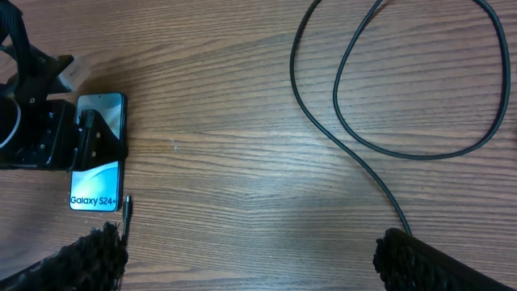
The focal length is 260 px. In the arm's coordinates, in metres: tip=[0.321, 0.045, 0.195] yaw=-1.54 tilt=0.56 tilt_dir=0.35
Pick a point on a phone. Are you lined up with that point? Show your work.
Phone: pixel (95, 187)
Spot straight below the gripper: (291, 193)
Error right in the image ≈ -0.250 m
Error up in the image ≈ 0.003 m
Image right, in the arm's axes = (cos(yaw), sin(yaw)) = (cos(-1.54), sin(-1.54)) = (0.031, -1.000)
Image up, in the arm's axes = (-sin(yaw), cos(yaw)) = (1.000, 0.031)
Move = error right · image right + error up · image up = -0.250 · (0.031, -1.000) + 0.003 · (1.000, 0.031) = (-0.005, 0.250) m
New position = tip + move = (0.321, 0.045) + (-0.005, 0.250) = (0.316, 0.295) m
Distance to move = √((-0.005)² + 0.250²) = 0.250 m
Lined up (within 0.02 m)? 0.250 ≥ 0.02, so no
